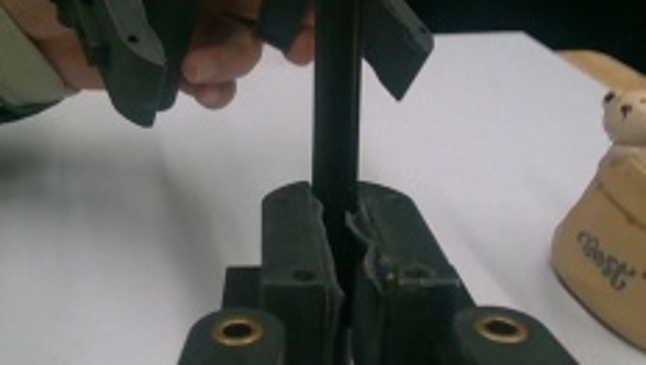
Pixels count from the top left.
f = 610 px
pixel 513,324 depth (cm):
7.1
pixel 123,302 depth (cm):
26.5
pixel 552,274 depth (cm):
31.8
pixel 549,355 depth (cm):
6.6
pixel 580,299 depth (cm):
30.3
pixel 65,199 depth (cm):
32.4
